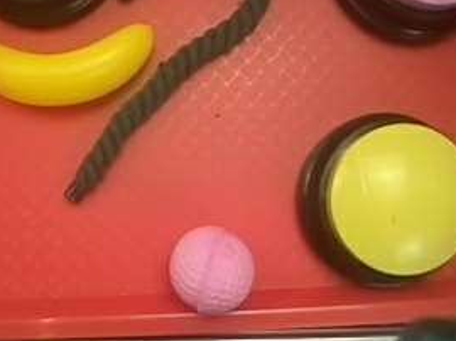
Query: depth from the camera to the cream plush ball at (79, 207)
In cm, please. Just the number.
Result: No cream plush ball in view.
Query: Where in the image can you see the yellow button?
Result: (401, 196)
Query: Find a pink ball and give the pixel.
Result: (213, 269)
